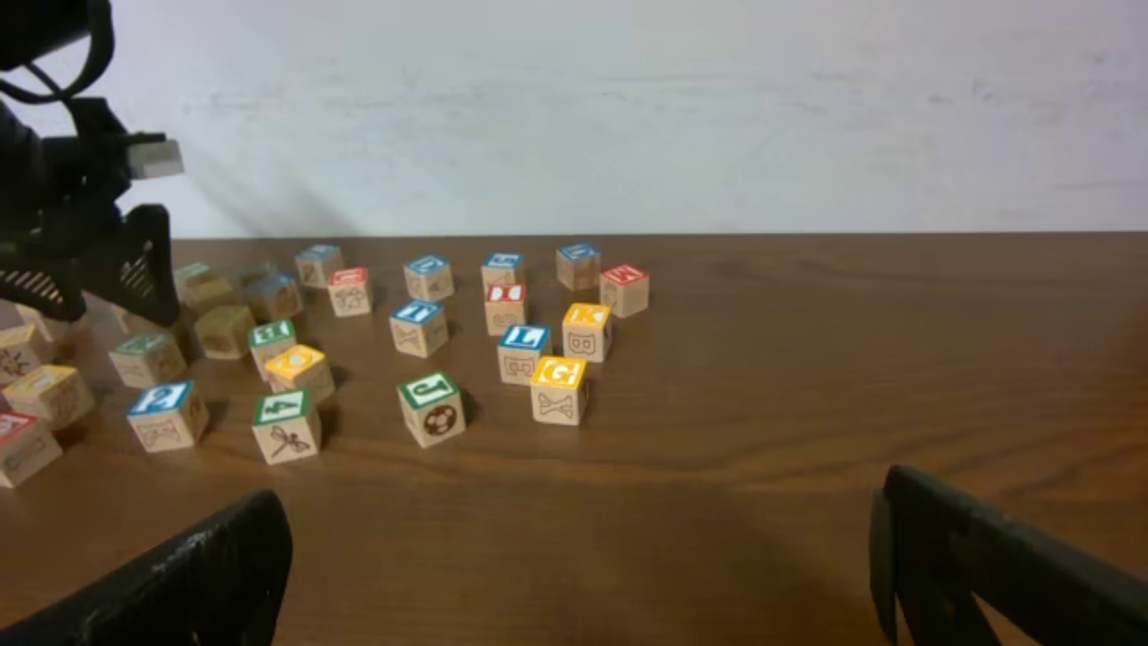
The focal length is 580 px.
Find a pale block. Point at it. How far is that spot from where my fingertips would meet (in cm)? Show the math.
Where the fingertips would meet: pixel (567, 534), depth ~ 9.5 cm
Pale block: pixel (427, 395), depth ~ 34.5 cm
Ahead = object depth - fingertip depth = 34.5 - 9.5 = 25.0 cm
Right of the fingertips ~ -8.3 cm
Down from the fingertips ~ 1.0 cm
Straight-line distance = sqrt(ahead**2 + right**2 + down**2) = sqrt(25.0**2 + (-8.3)**2 + 1.0**2) = 26.4 cm
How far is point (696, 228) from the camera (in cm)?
60.9
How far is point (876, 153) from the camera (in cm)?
55.4
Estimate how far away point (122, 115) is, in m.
0.598
